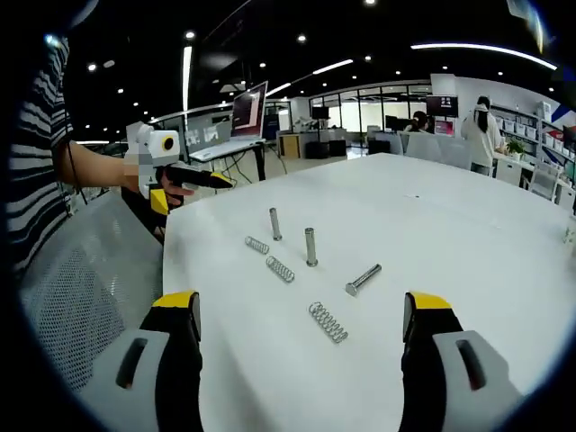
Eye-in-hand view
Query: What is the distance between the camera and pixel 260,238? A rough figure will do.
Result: 34 centimetres
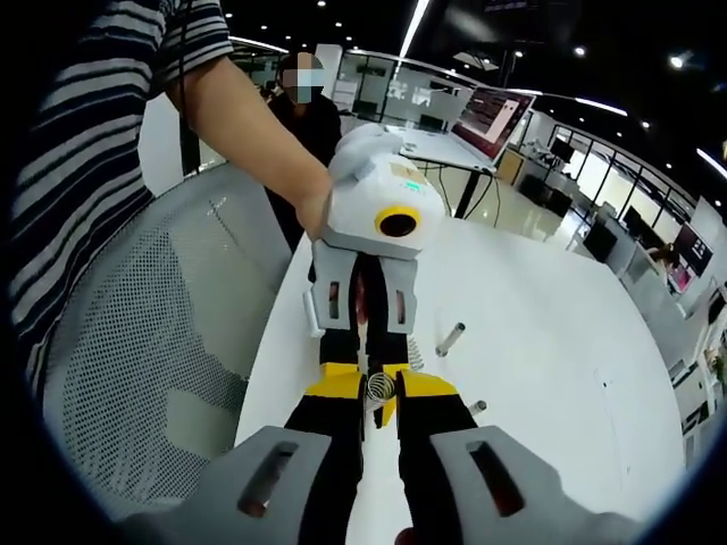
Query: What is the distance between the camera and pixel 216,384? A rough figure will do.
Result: 20 centimetres
